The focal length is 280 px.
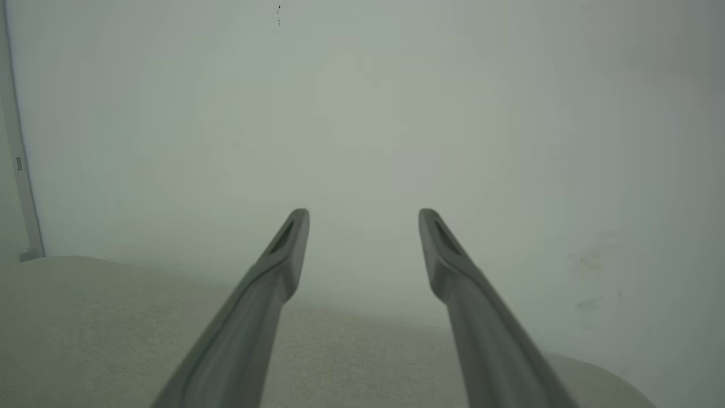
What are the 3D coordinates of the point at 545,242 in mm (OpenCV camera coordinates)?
(349, 81, 518)

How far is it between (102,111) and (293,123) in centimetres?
51.7

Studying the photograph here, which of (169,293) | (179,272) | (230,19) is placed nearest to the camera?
(169,293)

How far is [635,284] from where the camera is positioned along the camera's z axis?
1.628 ft

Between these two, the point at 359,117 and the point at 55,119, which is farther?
the point at 55,119

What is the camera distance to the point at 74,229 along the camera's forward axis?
0.772m

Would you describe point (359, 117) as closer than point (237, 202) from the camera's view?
Yes

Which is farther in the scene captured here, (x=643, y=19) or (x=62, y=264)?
(x=62, y=264)

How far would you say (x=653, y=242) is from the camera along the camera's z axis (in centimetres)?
47.8

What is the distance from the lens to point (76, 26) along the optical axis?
64.6cm

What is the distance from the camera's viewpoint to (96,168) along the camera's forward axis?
70.7 cm

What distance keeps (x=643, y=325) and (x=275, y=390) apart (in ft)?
2.210

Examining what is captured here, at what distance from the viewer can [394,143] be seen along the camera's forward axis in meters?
0.541

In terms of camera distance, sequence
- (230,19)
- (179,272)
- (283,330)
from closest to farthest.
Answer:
(283,330), (230,19), (179,272)

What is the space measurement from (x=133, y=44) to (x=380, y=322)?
806 millimetres

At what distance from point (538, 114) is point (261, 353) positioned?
0.572 meters

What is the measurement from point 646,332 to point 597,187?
312 millimetres

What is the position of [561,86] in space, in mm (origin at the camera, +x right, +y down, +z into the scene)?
(349, -197, 473)

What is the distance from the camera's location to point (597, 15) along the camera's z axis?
0.448 m

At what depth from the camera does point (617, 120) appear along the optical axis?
18.21 inches

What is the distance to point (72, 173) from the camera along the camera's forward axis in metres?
0.731

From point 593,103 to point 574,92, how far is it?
0.127 feet

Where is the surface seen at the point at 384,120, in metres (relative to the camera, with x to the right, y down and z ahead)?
(0.047, -0.153, 0.537)
